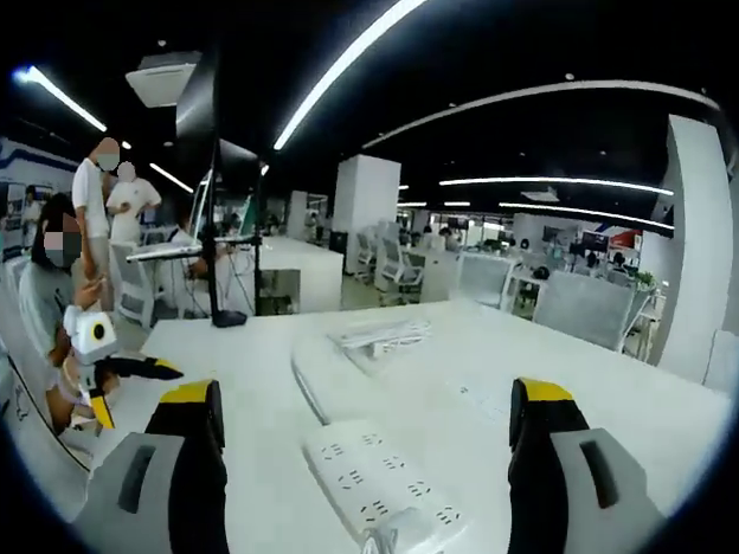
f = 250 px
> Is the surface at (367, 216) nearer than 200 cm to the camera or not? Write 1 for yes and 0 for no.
0
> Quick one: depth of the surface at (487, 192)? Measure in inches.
169.4 in from the camera.
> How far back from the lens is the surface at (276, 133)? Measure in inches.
The surface at (276, 133) sits about 144.3 in away.
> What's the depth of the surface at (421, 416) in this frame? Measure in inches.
It's about 12.9 in away.
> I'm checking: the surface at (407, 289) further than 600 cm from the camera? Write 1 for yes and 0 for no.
0
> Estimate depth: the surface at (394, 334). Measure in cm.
Estimated at 54.1 cm.
